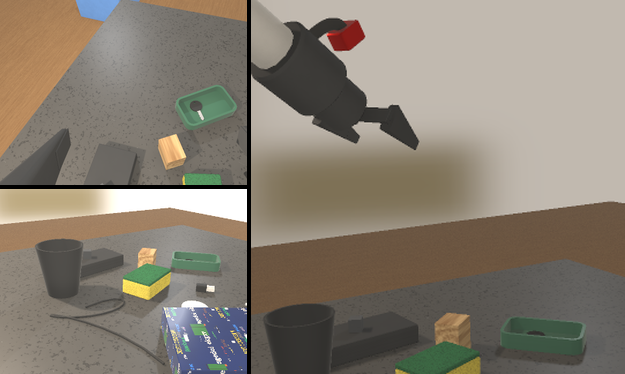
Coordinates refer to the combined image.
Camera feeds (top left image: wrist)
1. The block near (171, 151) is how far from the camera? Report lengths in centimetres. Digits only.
35.9
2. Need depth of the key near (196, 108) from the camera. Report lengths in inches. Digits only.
17.6
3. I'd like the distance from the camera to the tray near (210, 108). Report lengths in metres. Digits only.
0.445
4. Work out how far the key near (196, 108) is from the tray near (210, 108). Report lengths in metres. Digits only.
0.031
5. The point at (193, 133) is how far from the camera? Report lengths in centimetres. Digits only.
42.2
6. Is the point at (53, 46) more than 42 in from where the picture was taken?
yes
